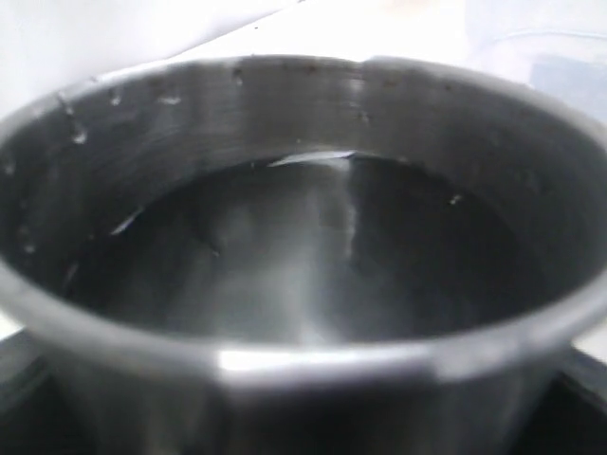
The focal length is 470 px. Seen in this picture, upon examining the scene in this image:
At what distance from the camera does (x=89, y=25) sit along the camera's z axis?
472 millimetres

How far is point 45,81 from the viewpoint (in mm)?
449

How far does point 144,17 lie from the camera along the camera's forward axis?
1.720 feet

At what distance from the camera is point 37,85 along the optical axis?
17.47 inches

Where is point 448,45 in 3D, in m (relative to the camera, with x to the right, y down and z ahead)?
(0.170, -0.187, 0.546)

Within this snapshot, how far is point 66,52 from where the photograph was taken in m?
0.459

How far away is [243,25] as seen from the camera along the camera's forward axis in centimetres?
66.7

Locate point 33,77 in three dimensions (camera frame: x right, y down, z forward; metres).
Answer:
(-0.249, -0.120, 0.438)

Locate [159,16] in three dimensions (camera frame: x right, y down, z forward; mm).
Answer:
(-163, -218, 542)

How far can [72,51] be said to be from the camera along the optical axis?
0.464 meters

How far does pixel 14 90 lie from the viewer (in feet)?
1.401

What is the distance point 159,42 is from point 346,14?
280mm

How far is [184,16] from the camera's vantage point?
0.572 m
